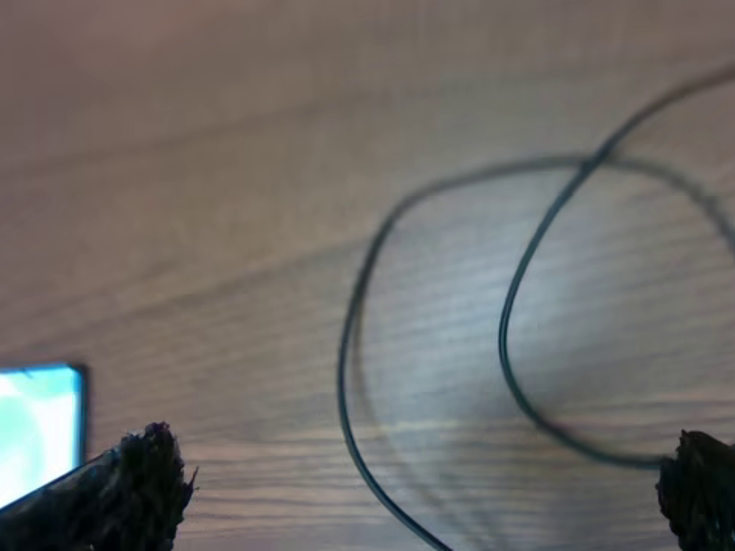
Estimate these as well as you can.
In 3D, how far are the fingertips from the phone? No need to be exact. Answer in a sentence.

It measures 359 mm.

